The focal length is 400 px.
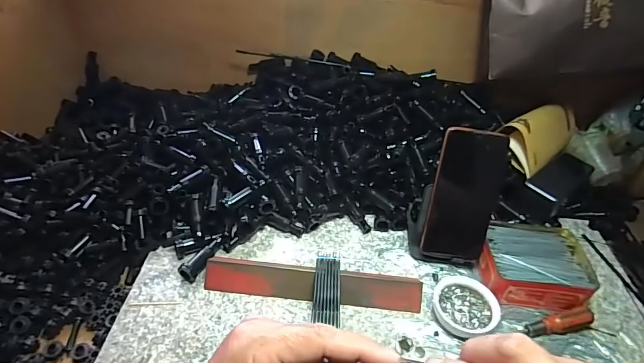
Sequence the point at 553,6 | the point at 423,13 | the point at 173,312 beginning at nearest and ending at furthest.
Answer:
the point at 173,312 < the point at 553,6 < the point at 423,13

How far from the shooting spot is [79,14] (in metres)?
0.731

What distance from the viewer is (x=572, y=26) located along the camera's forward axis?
582 mm

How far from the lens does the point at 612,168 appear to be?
0.674m

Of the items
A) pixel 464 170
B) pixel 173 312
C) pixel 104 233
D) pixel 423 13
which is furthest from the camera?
pixel 464 170

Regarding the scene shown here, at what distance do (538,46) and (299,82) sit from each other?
37.9 centimetres

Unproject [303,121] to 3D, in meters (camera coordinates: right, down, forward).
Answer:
(-0.030, -0.095, 0.638)

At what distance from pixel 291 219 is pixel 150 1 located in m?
0.489

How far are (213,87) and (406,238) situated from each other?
47.4 cm

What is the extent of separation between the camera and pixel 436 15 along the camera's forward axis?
680 millimetres

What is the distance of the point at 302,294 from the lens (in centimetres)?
48.0

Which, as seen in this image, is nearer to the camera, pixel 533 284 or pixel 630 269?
pixel 533 284

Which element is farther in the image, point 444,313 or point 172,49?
point 172,49

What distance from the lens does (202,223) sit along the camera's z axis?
0.527m

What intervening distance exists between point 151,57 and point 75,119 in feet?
0.590

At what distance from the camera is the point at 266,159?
598 mm

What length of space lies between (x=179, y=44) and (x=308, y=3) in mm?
255

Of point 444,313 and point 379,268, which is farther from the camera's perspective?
point 379,268

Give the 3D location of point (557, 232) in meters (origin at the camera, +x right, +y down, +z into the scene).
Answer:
(0.323, 0.070, 0.546)

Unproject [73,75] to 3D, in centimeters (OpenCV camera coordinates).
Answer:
(-47.0, -20.0, 75.1)

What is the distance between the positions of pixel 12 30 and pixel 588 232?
0.921m

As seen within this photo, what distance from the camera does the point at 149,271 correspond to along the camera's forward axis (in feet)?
1.647

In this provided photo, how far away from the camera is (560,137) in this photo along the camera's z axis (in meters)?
0.706
